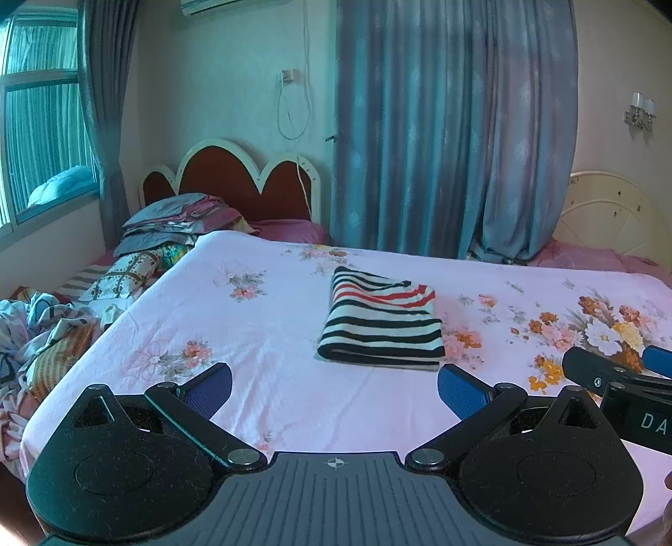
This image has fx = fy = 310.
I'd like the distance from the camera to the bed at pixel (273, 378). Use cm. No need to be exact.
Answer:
~50 centimeters.
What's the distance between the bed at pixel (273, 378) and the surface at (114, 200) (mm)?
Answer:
~2016 millimeters.
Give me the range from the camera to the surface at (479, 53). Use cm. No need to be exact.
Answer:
~128 centimeters.
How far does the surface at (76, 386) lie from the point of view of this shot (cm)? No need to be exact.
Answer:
~44 centimeters.
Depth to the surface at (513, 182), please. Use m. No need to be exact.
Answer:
~1.55 meters.
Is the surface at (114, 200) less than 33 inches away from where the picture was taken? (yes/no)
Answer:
No.
